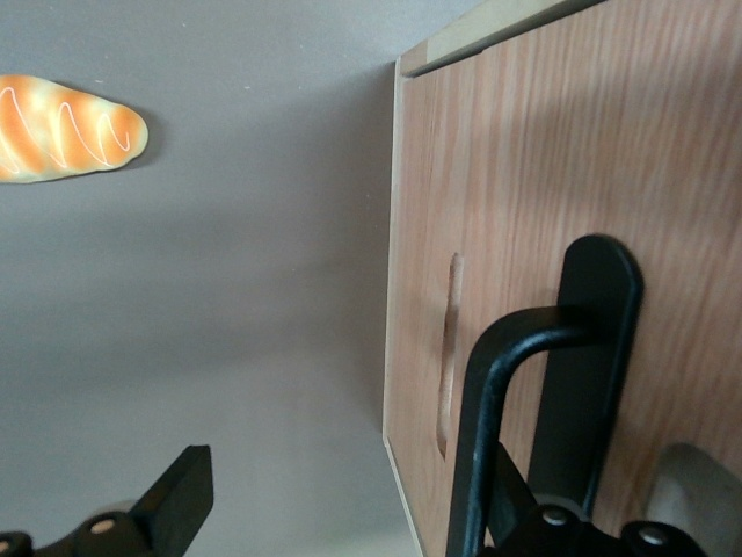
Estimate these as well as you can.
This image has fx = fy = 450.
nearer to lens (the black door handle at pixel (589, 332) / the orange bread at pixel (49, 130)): The black door handle
